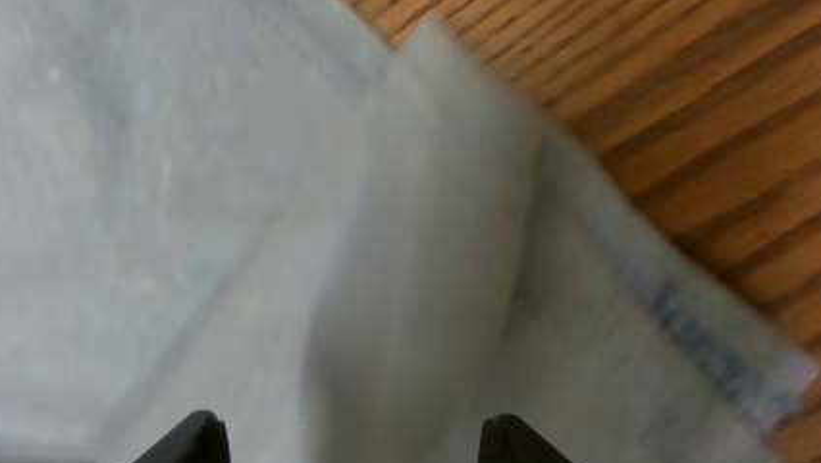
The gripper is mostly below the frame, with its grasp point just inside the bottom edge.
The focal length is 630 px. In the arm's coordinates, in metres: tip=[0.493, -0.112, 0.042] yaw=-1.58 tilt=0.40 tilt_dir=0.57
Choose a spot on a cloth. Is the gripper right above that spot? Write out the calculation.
Cloth: at (89, 132)
Where the gripper would land: (398, 352)
Error right in the picture ~ -0.078 m
Error up in the picture ~ 0.050 m
Picture right, in the arm's axes = (cos(yaw), sin(yaw)) = (cos(-1.58), sin(-1.58)) = (-0.009, -1.000)
Picture up, in the arm's axes = (-sin(yaw), cos(yaw)) = (1.000, -0.009)
Move = error right * picture right + error up * picture up = -0.078 * (-0.009, -1.000) + 0.050 * (1.000, -0.009) = (0.051, 0.078) m
Goal = tip + move = (0.493, -0.112) + (0.051, 0.078) = (0.544, -0.034) m
Distance to move = sqrt(0.051**2 + 0.078**2) = 0.093 m
Lined up (within 0.02 m)? 0.093 >= 0.02, so no
